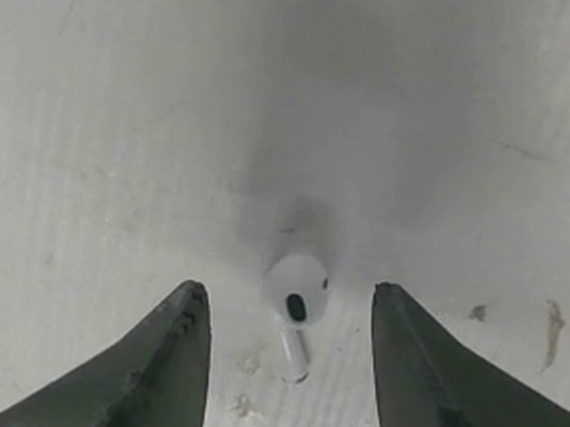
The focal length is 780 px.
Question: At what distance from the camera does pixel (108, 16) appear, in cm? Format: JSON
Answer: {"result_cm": 15.7}

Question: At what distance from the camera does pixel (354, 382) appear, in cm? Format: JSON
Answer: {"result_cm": 17.7}

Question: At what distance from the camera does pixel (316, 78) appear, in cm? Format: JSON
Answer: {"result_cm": 15.4}

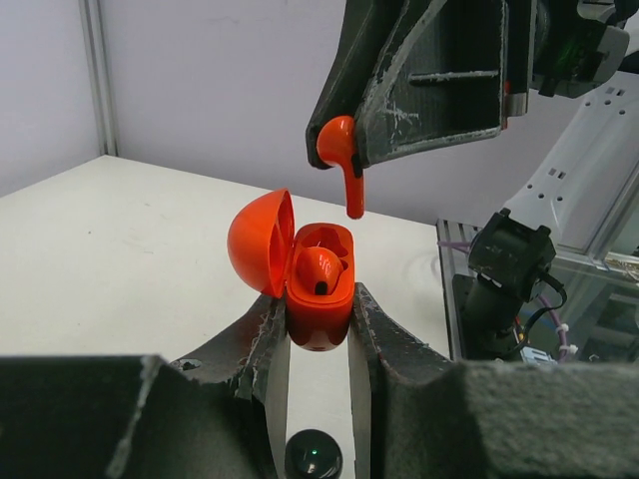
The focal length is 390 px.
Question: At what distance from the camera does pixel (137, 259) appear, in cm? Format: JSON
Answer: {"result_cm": 52.4}

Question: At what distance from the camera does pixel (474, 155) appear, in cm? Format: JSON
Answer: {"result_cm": 71.9}

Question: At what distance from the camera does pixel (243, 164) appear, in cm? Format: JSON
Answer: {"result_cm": 81.3}

